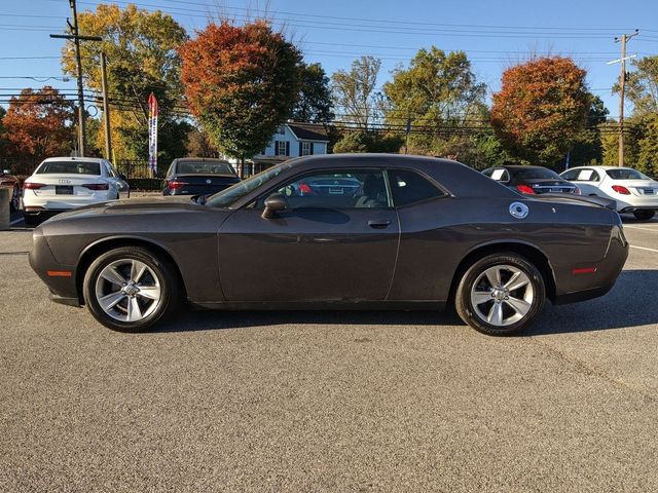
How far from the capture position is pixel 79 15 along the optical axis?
41.9 metres

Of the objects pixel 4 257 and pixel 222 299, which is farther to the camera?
pixel 4 257

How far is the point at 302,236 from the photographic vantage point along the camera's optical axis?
4273 millimetres

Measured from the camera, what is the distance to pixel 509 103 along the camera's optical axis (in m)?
24.5

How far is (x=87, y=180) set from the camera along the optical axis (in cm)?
1042

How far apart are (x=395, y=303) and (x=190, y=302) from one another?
5.71 feet

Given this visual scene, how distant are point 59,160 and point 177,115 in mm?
31099

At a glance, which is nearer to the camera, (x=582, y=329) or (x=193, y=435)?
(x=193, y=435)

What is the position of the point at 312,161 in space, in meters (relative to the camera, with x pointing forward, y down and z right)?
(4.55, -0.74, -0.15)

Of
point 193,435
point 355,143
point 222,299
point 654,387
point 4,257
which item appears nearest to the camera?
point 193,435

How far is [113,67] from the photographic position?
36.8 meters

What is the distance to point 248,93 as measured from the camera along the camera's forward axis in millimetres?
17719

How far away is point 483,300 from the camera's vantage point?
4527mm

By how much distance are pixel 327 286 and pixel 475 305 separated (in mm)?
1307

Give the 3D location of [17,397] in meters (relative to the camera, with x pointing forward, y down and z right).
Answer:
(3.21, 0.94, -1.92)

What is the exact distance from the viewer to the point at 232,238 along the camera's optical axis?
4277mm

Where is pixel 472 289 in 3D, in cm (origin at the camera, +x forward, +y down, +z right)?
(450, 37, 124)

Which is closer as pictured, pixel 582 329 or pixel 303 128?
pixel 582 329

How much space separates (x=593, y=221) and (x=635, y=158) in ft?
118

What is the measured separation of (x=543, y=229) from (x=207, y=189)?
7.95m

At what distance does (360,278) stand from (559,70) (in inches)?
911

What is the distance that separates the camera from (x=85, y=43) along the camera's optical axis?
43.0m

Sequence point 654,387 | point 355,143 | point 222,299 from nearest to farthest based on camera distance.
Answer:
point 654,387
point 222,299
point 355,143
